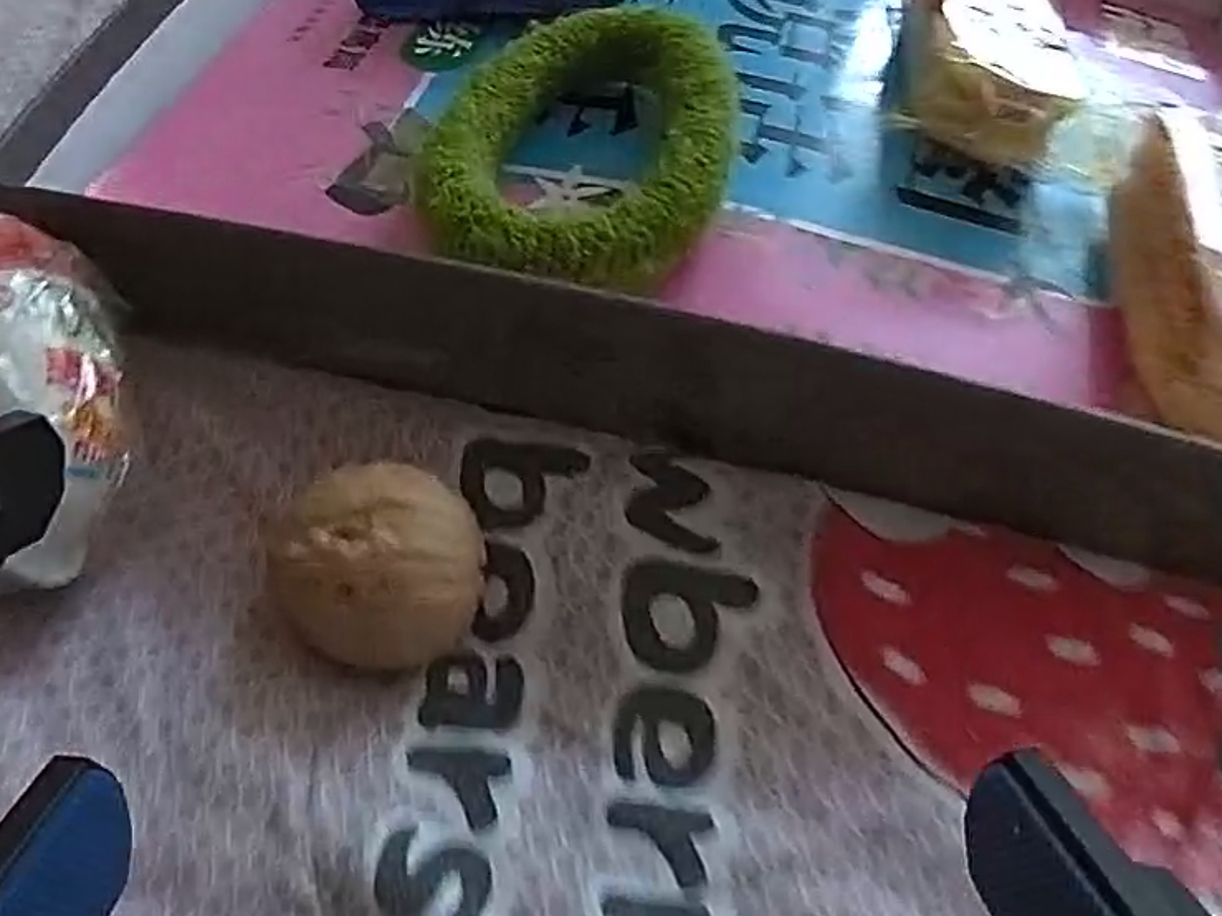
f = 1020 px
If you covered the half of the photo that doesn't show the walnut, which half would stay visible, right or left?
left
To drag the walnut toward the centre of the photo, which way should it be pulled, left or right?
right
